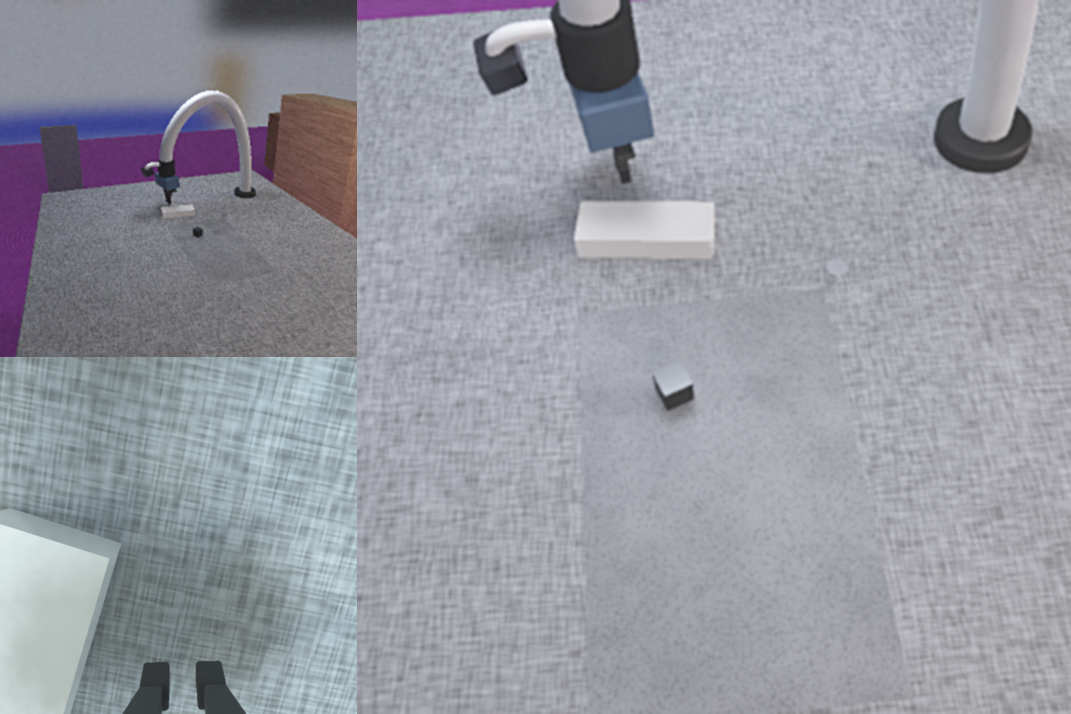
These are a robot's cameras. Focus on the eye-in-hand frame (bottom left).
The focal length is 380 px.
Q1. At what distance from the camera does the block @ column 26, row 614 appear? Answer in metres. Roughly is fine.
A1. 0.14 m from the camera.

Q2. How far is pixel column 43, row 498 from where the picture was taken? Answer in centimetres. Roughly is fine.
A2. About 15 cm from the camera.

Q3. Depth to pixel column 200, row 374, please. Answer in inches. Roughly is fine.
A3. The camera is 6 in from pixel column 200, row 374.

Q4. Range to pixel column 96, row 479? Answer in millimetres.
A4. Close to 149 mm.

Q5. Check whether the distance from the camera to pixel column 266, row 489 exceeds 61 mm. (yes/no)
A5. Yes.

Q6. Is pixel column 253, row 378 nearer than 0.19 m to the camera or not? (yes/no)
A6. Yes.

